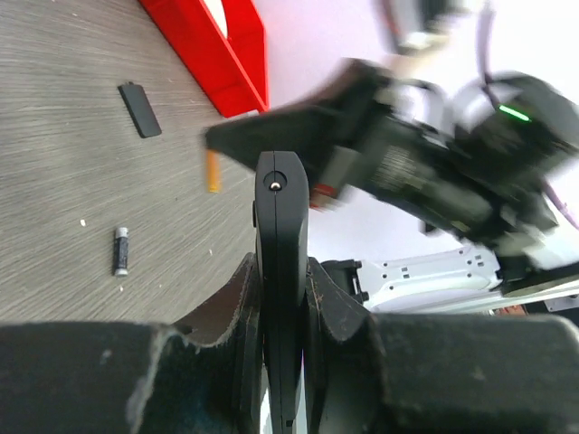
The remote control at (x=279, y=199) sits 8.9 cm from the camera.
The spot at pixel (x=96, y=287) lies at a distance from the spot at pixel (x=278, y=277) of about 23.2 cm.
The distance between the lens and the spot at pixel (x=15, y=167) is 23.5 cm.
